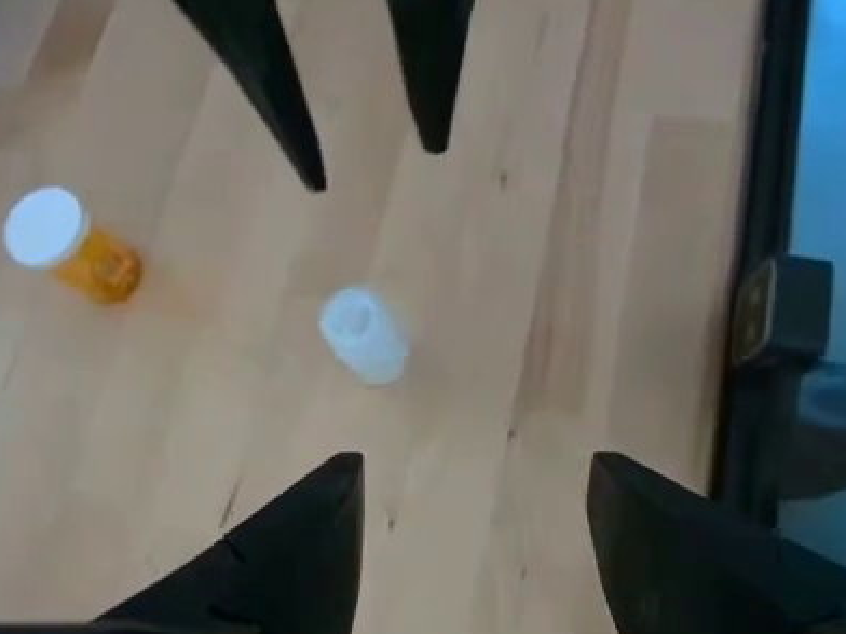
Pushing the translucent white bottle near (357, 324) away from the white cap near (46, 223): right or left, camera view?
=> right
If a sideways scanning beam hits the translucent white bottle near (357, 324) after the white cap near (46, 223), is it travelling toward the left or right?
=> right
